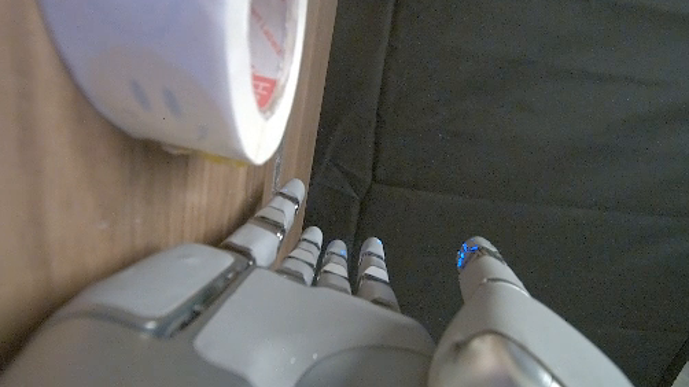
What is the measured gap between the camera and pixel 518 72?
0.45 m

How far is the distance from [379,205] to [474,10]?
29.8cm

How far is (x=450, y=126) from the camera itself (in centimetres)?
48.1

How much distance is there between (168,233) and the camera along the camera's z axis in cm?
9.1

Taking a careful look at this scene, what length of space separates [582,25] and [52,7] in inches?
22.38

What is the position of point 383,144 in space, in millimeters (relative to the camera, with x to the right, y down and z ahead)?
(65, -72, 501)

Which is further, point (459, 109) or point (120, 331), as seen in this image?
point (459, 109)

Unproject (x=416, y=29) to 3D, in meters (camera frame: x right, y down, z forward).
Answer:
(0.107, -0.221, 0.461)

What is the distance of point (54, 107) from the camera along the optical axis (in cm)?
5.3

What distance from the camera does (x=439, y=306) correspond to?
0.56 meters

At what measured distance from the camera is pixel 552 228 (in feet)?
1.63

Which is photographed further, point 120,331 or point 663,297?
point 663,297

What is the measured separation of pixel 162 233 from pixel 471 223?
503 mm

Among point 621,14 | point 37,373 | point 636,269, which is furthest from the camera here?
point 636,269

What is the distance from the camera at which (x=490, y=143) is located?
47.9 centimetres

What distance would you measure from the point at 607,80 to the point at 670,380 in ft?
1.77

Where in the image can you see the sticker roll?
[188,55]

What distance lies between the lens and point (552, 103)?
1.496ft
